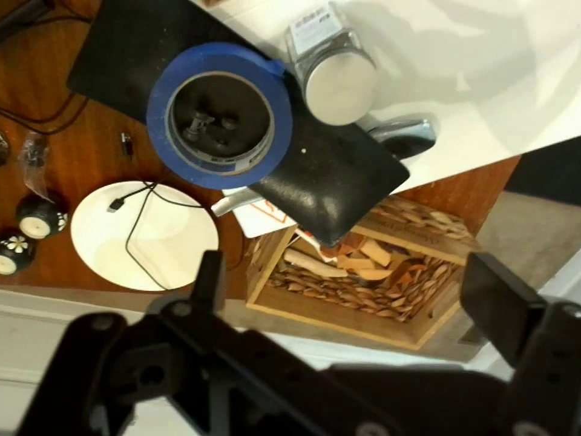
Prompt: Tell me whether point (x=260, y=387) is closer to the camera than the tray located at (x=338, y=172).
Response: Yes.

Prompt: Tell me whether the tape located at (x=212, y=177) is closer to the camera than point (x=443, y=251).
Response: Yes.

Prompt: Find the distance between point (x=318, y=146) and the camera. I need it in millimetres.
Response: 372 mm.

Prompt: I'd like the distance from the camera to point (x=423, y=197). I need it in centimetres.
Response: 69.9 cm.

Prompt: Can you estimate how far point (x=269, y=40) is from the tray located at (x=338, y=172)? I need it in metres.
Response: 0.119 m.

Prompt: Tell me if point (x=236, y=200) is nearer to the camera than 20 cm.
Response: No.

